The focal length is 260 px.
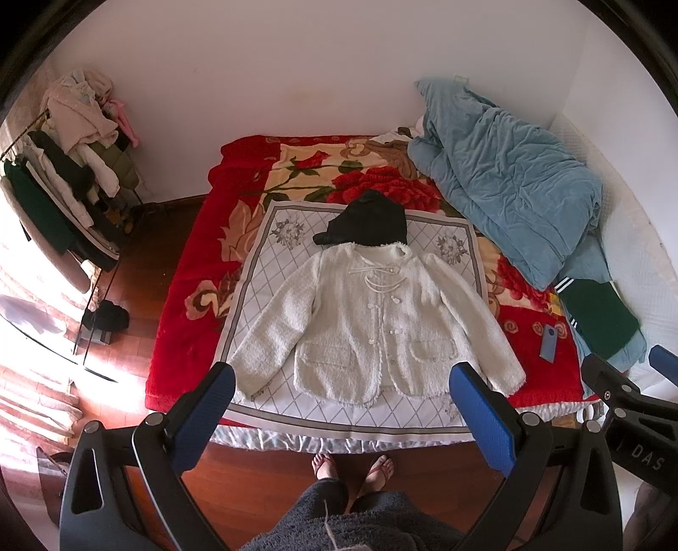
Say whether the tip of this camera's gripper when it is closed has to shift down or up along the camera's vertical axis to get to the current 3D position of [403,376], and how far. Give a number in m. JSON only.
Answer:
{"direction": "down", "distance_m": 0.084}

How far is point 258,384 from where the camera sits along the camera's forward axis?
1.005ft

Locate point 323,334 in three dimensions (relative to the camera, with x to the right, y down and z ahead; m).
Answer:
(-0.022, 0.064, 0.345)

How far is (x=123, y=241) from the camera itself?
5.297ft

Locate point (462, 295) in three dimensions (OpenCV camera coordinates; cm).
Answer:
(17.6, 1.3, 34.7)

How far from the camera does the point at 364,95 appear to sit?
1241mm

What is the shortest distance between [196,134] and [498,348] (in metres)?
1.916

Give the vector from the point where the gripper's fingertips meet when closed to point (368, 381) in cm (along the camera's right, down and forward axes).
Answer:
(3.7, 8.8, 18.9)

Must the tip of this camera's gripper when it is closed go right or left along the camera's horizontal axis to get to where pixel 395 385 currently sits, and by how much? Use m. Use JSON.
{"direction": "right", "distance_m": 0.072}

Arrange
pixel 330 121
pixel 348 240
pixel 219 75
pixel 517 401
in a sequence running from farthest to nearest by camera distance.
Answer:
pixel 330 121 → pixel 219 75 → pixel 348 240 → pixel 517 401

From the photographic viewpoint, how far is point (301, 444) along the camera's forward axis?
0.313 metres

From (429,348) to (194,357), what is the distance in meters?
0.314

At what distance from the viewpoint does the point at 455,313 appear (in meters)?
0.340

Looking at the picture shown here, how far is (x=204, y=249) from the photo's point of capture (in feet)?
1.165

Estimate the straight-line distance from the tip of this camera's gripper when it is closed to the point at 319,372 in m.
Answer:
0.206

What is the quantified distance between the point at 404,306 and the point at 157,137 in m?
1.955

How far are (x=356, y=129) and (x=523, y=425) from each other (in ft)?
5.723

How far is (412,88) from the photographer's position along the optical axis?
1.189m

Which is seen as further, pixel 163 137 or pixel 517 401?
pixel 163 137

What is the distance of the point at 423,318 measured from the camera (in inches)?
13.72

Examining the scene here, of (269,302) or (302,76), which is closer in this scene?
(269,302)

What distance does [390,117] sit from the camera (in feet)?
4.516

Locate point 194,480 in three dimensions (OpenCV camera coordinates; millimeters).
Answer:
(-671, 895, 812)

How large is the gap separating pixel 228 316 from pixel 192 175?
72.73 inches

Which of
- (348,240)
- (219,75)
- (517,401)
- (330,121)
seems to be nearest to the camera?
(517,401)

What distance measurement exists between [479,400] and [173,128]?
6.502ft

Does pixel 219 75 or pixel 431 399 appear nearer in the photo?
pixel 431 399
